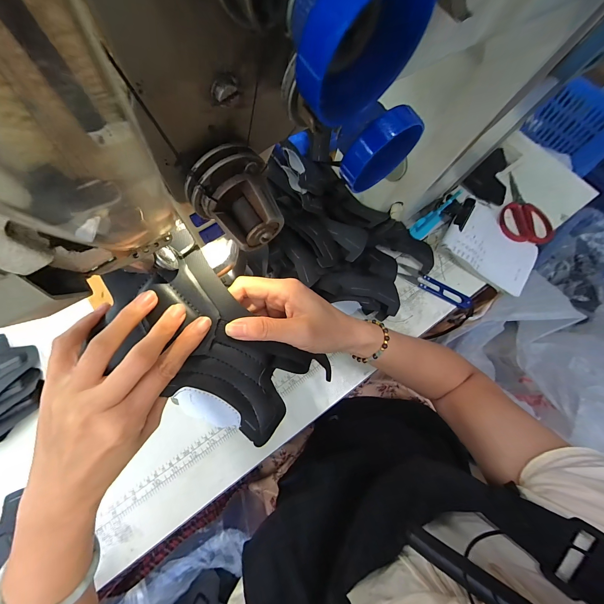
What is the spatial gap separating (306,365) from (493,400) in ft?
0.682

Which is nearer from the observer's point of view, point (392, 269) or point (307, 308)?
point (307, 308)

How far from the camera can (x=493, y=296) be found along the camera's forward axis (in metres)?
0.448

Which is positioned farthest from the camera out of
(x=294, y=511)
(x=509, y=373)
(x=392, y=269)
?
(x=509, y=373)

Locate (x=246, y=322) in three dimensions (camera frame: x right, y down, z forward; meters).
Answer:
(-0.042, 0.016, 0.210)

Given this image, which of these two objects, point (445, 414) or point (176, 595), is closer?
point (445, 414)

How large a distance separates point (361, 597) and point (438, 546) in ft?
0.207

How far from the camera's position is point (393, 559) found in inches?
7.68

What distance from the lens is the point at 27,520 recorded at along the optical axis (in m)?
0.180

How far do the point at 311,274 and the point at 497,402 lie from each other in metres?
0.234

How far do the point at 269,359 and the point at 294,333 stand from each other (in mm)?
35

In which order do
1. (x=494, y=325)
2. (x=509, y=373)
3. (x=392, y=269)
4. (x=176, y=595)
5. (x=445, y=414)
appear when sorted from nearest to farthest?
(x=445, y=414), (x=392, y=269), (x=176, y=595), (x=494, y=325), (x=509, y=373)

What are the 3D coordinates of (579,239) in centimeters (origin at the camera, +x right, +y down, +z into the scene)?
(66.4, -14.8, 65.5)

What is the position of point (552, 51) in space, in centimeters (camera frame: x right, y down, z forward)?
(16.4, -16.4, 17.9)

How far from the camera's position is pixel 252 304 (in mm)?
230

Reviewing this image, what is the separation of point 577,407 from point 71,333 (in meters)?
0.725

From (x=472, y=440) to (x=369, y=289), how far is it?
0.641 feet

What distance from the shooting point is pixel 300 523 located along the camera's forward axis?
10.13 inches

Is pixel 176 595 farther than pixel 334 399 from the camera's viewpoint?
Yes

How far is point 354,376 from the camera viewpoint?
38.1 centimetres

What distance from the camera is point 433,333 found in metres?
0.503

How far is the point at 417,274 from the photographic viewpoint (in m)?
0.432

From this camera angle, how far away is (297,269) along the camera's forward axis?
13.03 inches
